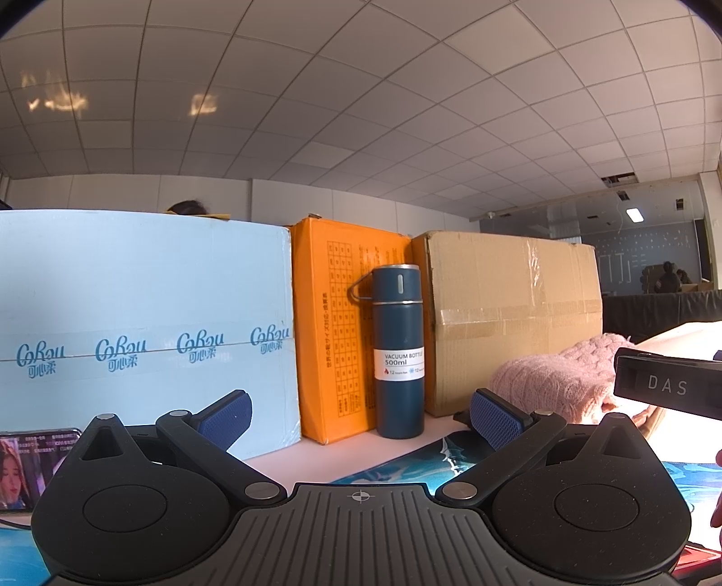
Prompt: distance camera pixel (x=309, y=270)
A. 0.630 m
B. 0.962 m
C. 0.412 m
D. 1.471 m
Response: C

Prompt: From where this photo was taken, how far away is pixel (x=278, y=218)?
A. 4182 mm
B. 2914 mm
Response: A

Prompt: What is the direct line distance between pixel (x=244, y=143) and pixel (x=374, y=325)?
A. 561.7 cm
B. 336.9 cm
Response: B

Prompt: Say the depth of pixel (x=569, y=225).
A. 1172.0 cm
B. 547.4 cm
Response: B

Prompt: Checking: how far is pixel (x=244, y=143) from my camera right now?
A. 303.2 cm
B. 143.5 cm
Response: A

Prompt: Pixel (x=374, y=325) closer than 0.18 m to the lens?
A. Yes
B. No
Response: B

